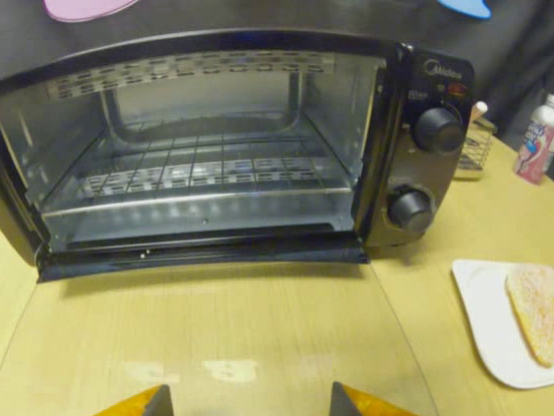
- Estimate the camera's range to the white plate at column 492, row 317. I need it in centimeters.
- The distance between the lens and the white plate at column 492, row 317 is 21.4 cm.
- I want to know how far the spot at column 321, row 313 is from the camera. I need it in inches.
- From the lens, the spot at column 321, row 313 is about 9.0 in away.
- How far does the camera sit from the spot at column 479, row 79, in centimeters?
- The spot at column 479, row 79 sits 63.8 cm from the camera.
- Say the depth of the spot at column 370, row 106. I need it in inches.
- The range from the camera to the spot at column 370, row 106 is 7.7 in.
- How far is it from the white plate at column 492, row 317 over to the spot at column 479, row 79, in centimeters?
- The Euclidean distance from the white plate at column 492, row 317 to the spot at column 479, row 79 measures 71.6 cm.
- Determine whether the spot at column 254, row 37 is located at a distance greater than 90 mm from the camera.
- yes
